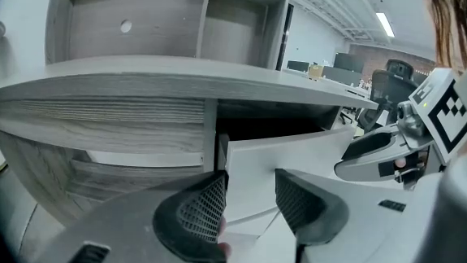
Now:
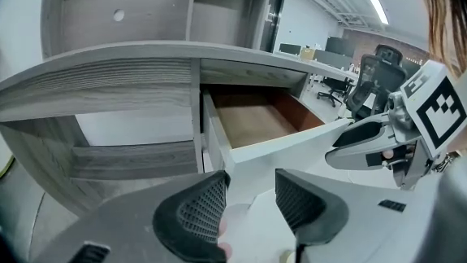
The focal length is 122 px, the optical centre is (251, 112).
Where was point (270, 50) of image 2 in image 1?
[278, 68]
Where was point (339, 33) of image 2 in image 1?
[345, 49]
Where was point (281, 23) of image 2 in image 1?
[288, 40]
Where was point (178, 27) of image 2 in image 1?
[188, 42]
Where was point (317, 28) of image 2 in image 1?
[324, 44]
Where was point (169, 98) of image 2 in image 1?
[172, 142]
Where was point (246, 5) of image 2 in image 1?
[260, 21]
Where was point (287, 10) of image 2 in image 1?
[295, 28]
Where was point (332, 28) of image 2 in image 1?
[339, 44]
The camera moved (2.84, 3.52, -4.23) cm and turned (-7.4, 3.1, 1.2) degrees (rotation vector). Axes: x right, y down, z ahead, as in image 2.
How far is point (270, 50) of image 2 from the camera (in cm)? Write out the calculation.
Same point in image 1: (278, 68)
Lens distortion: small
Corrected for the turn = (278, 68) rotated by (7.4, -3.1, -1.2) degrees = (271, 49)
Disparity in x = 271 − 270 = 1 px, too small to triangulate
Depth by eye ≈ 342.5 cm
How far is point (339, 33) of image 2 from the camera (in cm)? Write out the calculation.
Same point in image 1: (345, 49)
Lens distortion: too large to triangulate
Depth by eye ≈ 394.2 cm
